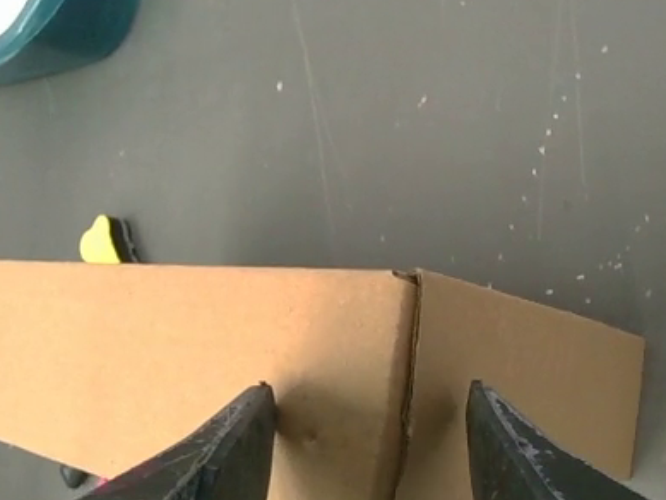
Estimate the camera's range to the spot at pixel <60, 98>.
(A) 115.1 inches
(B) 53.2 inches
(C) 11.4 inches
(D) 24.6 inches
D
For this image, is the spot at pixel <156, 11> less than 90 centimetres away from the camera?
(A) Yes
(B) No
A
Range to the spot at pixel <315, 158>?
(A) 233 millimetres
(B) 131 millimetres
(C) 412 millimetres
C
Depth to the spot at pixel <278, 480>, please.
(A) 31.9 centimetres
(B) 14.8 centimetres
B
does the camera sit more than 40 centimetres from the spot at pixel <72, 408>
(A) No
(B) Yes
A
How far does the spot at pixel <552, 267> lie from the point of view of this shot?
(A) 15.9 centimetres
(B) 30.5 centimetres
B
